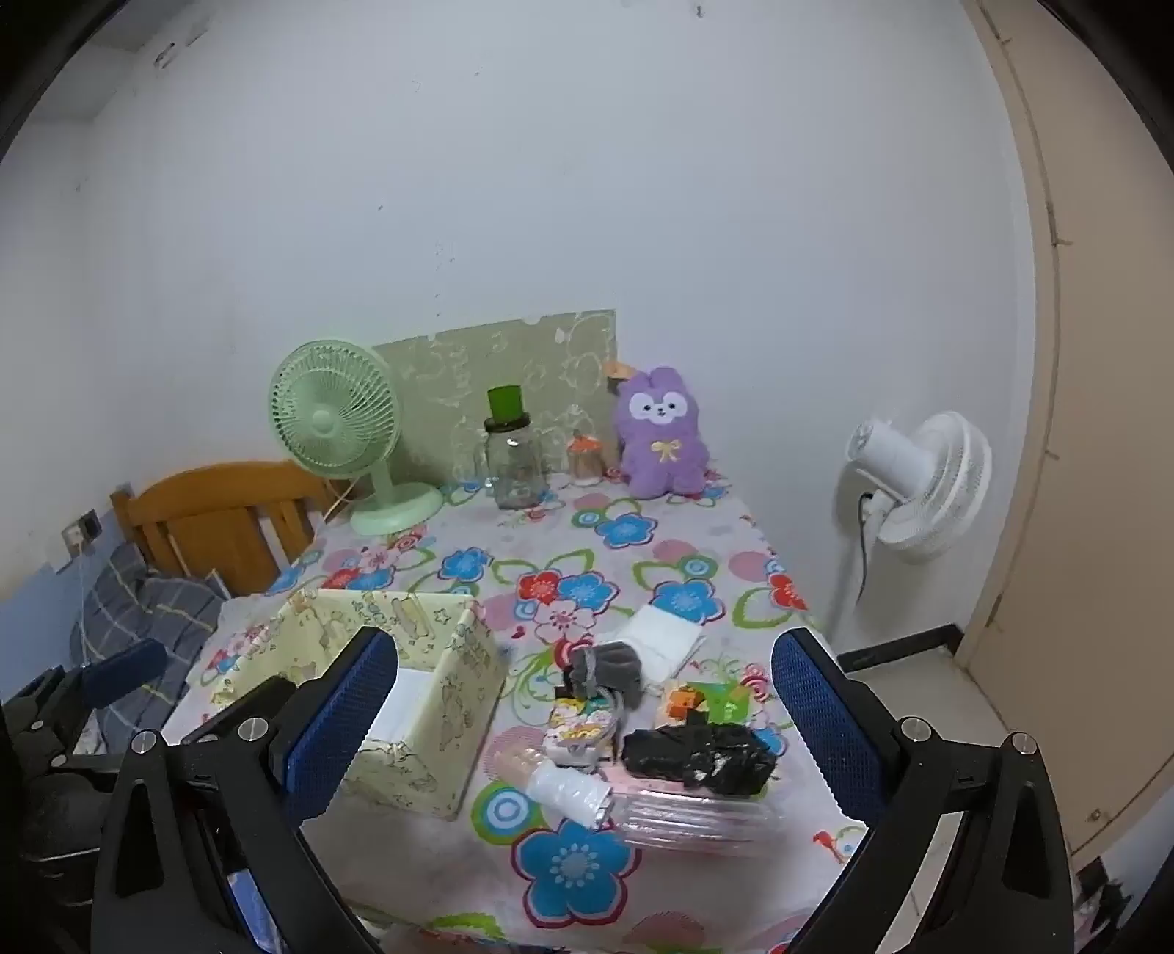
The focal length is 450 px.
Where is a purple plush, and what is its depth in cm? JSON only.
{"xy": [662, 459], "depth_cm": 66.9}
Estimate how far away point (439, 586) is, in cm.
53.7
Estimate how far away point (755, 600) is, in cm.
44.6
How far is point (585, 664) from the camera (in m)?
0.318
